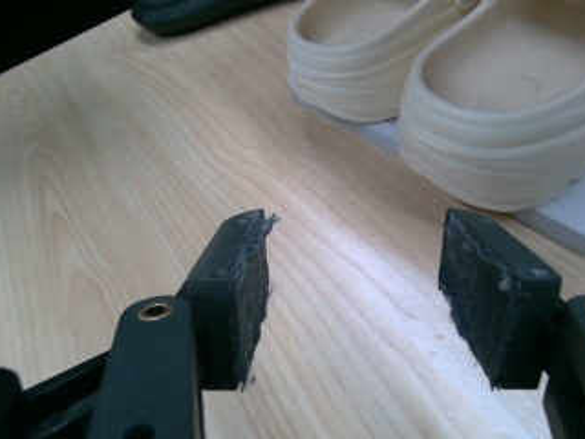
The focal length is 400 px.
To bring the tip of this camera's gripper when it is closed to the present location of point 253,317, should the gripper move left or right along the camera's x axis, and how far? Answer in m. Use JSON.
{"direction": "left", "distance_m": 0.026}

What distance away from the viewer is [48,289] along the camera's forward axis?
0.24m

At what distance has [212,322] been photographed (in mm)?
74

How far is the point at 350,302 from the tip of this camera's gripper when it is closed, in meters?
0.08

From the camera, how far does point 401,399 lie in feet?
0.51

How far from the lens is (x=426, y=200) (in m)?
0.21

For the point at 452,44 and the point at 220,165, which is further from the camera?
the point at 220,165

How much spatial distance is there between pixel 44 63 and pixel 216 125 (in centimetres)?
25.9

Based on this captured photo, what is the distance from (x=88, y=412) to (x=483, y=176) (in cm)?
15.6

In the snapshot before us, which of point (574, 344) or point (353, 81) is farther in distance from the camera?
point (353, 81)

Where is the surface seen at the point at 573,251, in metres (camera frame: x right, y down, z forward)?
(0.129, 0.015, 0.172)

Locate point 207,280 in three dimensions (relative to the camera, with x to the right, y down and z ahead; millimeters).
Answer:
(-15, 11, 73)

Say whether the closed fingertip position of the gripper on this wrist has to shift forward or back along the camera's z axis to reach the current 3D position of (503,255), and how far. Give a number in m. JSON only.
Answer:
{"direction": "back", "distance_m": 0.035}

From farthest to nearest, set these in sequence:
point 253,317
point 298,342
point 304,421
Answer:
point 298,342 > point 304,421 > point 253,317

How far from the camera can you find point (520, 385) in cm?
7.4

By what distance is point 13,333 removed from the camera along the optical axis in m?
0.23

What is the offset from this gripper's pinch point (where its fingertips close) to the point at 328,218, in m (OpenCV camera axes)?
(0.003, -0.007, 0.108)

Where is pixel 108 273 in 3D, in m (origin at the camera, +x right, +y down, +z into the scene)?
(-0.105, 0.031, 0.237)

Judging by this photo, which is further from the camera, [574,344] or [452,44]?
[452,44]

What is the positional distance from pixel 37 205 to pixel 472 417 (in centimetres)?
29.8

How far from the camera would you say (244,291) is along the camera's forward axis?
78 mm

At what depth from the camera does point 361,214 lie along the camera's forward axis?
0.704ft

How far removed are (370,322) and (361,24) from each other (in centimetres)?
18.4

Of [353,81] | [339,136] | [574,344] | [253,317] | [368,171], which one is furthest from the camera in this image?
[339,136]

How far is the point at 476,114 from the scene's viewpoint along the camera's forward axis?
0.488 ft

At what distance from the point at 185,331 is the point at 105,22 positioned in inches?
19.54

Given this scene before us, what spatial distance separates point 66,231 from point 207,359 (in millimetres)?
233
